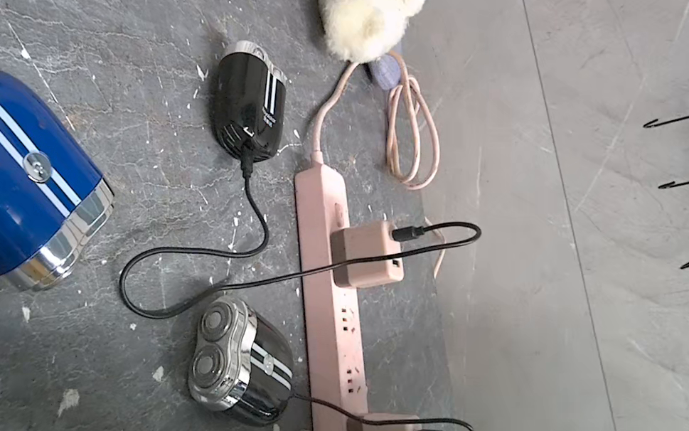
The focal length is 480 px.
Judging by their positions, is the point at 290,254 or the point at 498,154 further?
the point at 498,154

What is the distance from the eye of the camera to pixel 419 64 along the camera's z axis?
0.862m

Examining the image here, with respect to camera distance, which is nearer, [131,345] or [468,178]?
[131,345]

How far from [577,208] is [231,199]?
0.587 meters

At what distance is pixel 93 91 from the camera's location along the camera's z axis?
0.218m

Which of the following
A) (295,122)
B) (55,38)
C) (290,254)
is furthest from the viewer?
(295,122)

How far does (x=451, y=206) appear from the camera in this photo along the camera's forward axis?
0.826 meters

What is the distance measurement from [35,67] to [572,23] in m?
0.761

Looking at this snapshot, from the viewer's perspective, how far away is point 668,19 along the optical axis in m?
0.732

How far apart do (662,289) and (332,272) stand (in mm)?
521

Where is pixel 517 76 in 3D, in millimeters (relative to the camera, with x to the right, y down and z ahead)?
(245, -194, 804)

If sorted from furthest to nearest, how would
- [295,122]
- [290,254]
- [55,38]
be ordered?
[295,122] > [290,254] > [55,38]

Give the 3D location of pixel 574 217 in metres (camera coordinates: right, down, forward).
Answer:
(0.304, 0.006, 0.755)

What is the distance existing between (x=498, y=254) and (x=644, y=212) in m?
0.177

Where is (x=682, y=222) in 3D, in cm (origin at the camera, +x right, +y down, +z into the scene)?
(40.2, 1.2, 70.4)

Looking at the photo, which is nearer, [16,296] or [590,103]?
[16,296]

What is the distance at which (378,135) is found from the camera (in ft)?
2.085

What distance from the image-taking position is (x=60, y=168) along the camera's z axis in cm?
15.8

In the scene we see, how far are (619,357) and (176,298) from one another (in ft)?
2.127

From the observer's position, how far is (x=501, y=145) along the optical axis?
0.807 metres

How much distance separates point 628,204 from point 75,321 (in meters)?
0.724

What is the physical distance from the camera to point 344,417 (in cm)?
34.0

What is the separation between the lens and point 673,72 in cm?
72.5
